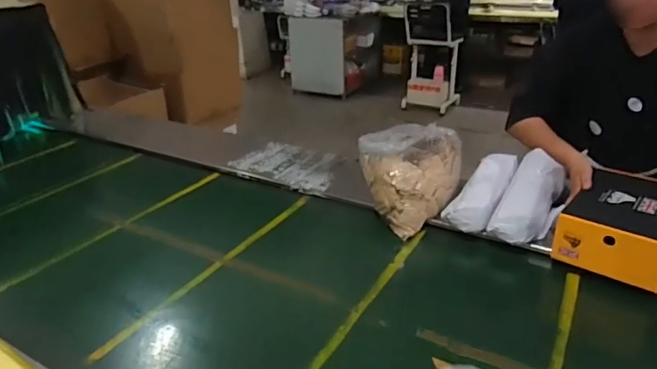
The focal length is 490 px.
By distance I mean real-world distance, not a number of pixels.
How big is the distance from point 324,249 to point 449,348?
74.1 centimetres

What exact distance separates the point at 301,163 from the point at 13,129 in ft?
4.371

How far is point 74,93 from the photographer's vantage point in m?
2.232

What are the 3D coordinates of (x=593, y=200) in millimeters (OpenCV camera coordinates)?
(598, 37, 1106)

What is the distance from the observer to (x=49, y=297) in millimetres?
1096

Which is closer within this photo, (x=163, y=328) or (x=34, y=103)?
(x=163, y=328)

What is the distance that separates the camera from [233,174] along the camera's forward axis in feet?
5.020

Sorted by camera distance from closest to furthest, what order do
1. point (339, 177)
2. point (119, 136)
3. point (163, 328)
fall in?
point (163, 328) < point (339, 177) < point (119, 136)

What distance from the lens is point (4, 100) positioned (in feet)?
6.499

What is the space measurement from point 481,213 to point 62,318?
3.245 ft

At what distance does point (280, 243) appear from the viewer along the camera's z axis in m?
1.584

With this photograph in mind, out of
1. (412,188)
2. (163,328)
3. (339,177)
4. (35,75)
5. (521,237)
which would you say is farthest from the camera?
(35,75)

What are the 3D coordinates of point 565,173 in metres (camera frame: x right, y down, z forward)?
(0.609, -0.028, 1.259)

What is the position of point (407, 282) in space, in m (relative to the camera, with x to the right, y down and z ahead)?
(0.201, 0.248, 1.245)

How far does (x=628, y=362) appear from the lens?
3.496 feet

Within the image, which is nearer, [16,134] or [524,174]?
[524,174]

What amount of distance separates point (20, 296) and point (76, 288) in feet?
0.360

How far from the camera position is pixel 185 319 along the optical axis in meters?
0.975

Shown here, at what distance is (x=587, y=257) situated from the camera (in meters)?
1.019

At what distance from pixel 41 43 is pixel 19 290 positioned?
53.74 inches

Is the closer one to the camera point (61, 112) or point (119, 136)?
point (61, 112)

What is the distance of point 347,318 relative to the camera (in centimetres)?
93.8

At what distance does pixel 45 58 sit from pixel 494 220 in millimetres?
1931
